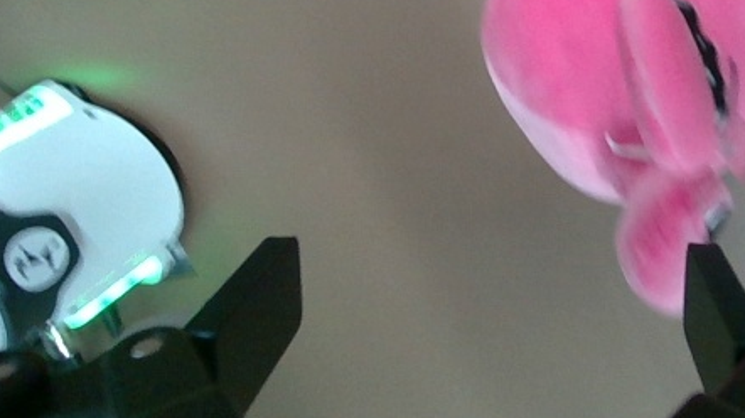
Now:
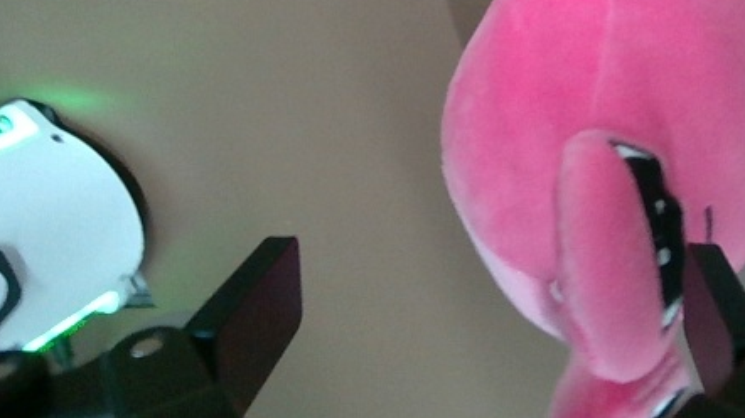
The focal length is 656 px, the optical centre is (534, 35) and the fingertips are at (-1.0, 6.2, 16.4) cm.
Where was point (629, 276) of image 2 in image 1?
[692, 82]
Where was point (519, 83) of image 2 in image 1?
out of view
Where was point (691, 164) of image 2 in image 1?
[717, 18]
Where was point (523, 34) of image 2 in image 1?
out of view
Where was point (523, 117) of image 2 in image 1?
out of view
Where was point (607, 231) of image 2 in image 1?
[672, 49]
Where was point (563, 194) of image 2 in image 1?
[629, 27]
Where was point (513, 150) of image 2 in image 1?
[560, 26]
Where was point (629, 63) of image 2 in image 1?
out of view
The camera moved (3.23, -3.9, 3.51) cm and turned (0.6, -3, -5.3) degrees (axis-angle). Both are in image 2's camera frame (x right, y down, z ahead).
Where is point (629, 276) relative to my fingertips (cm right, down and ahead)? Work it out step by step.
Same point in image 1: (692, 82)
Lens distortion: small
With the camera's turn undone = (692, 82) rotated by (-0.6, 3, 5.3) degrees = (724, 106)
Parallax in y = 106 - 276 = -170 px
Pixels from centre = 106 - 35 = 71 px
Depth = (focal length * move down - pixels from centre * move ahead) / parallax = (656 * (-3.9) - 71 * 3.51) / (-170) = (-2558.4 - 249.21) / (-170) = -2807.61 / (-170) = 16.5 cm
Right of the camera = (x - centre x) * depth / focal length = (629 - 534) * 16.5 / 656 = 2.4 cm
Down from the camera = (y - centre y) * depth / focal length = (276 - 35) * 16.5 / 656 = 6.1 cm
From the fingertips = (right, down, depth) - fingertips = (2.4, 6.1, 16.5) - (-1.0, 6.2, 16.4) = (3.4, -0.1, 0.1) cm
Is that point where the fingertips would close? maybe
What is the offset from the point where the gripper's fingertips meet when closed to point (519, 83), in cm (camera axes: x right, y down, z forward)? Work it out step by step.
Same point in image 1: out of view, so can't triangulate
Depth ≈ 23.4 cm
Right of the camera = (x - centre x) * depth / focal length = (519 - 534) * 23.4 / 656 = -0.5 cm
Down from the camera = (y - centre y) * depth / focal length = (83 - 35) * 23.4 / 656 = 1.7 cm
From the fingertips = (right, down, depth) - fingertips = (-0.5, 1.7, 23.4) - (-1.0, 6.2, 16.4) = (0.5, -4.5, 7.0) cm
Is that point where the fingertips would close? no
